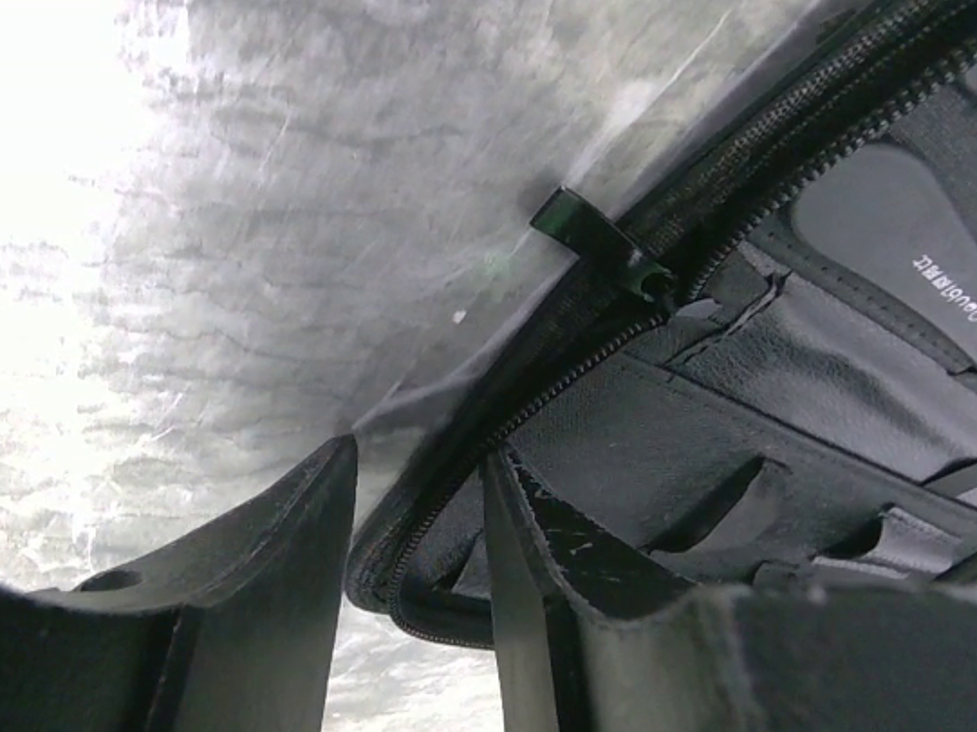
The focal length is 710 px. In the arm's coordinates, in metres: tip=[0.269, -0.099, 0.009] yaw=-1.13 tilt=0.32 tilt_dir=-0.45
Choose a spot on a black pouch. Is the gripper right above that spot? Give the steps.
Black pouch: pixel (768, 378)
Going straight down, the gripper lands at: (411, 434)
Gap right in the image ≈ 0.082 m
Gap up in the image ≈ 0.005 m
Image right, in the arm's axes = (cos(yaw), sin(yaw)) = (cos(-1.13), sin(-1.13)) = (0.427, -0.904)
Image up, in the arm's axes = (-sin(yaw), cos(yaw)) = (0.904, 0.427)
Move = gap right × image right + gap up × image up = 0.082 × (0.427, -0.904) + 0.005 × (0.904, 0.427) = (0.040, -0.072) m
Goal = tip + move = (0.269, -0.099) + (0.040, -0.072) = (0.309, -0.171) m
Distance to move = √(0.040² + (-0.072)²) = 0.082 m
Lined up (within 0.02 m)? 0.082 ≥ 0.02, so no
